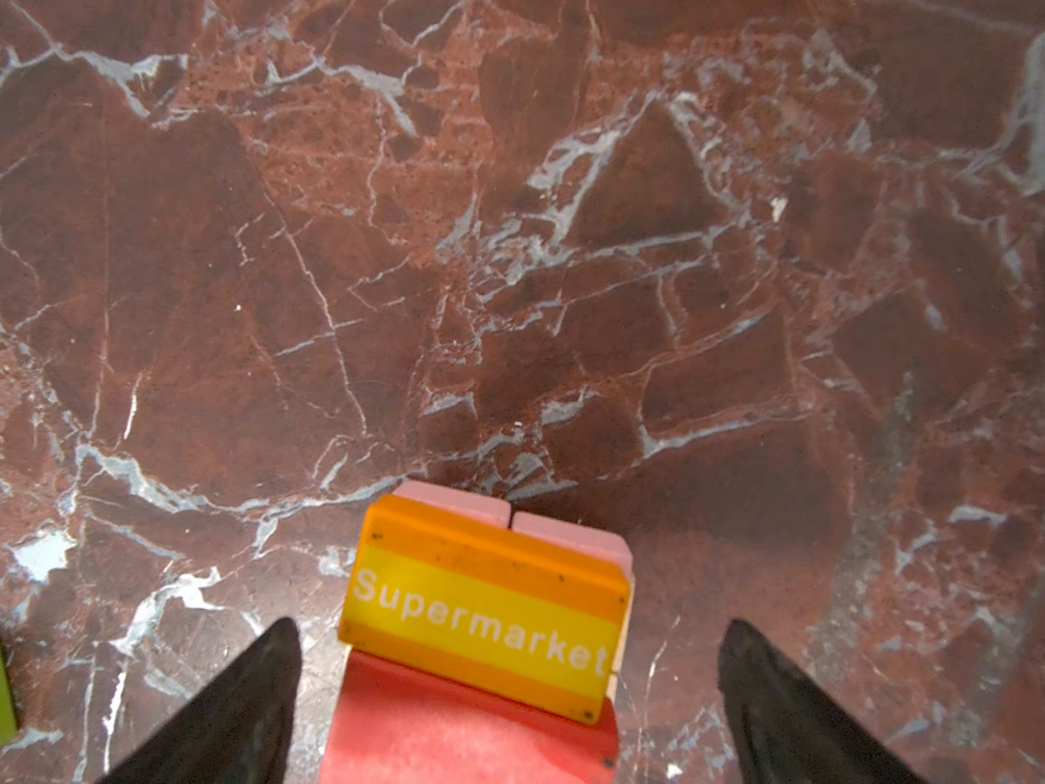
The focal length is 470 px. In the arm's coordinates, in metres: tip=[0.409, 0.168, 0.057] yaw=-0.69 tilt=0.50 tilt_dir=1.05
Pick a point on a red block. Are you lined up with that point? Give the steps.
Red block: pixel (419, 728)
Spot straight below the gripper: (500, 636)
Gap right in the picture ~ -0.017 m
Gap up in the picture ~ -0.018 m
Picture right, in the arm's axes = (cos(yaw), sin(yaw)) = (cos(-0.69), sin(-0.69)) = (0.771, -0.637)
Picture up, in the arm's axes = (-sin(yaw), cos(yaw)) = (0.637, 0.771)
Move = gap right * picture right + gap up * picture up = -0.017 * (0.771, -0.637) + (-0.018) * (0.637, 0.771) = (-0.025, -0.003) m
New position = tip + move = (0.409, 0.168) + (-0.025, -0.003) = (0.384, 0.165) m
Distance to move = sqrt((-0.025)**2 + (-0.003)**2) = 0.025 m
Lined up (within 0.02 m)? 0.025 >= 0.02, so no
